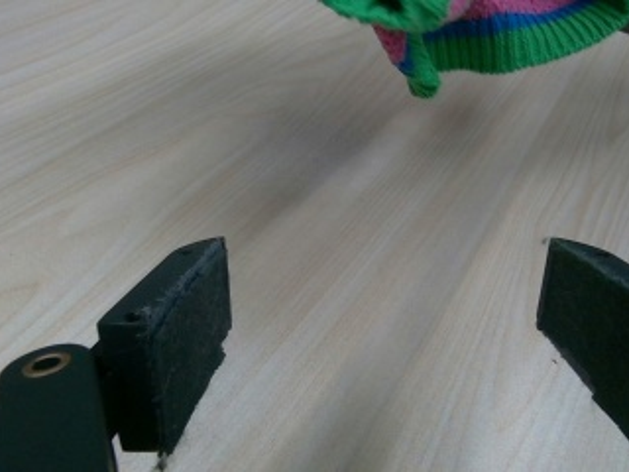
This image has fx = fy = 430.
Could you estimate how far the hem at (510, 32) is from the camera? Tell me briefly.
The z-distance from the camera to the hem at (510, 32) is 17 centimeters.
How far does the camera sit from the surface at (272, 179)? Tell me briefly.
Along the camera's viewing axis, the surface at (272, 179) is 21 centimeters out.
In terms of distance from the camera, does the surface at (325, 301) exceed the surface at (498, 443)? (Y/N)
Y.
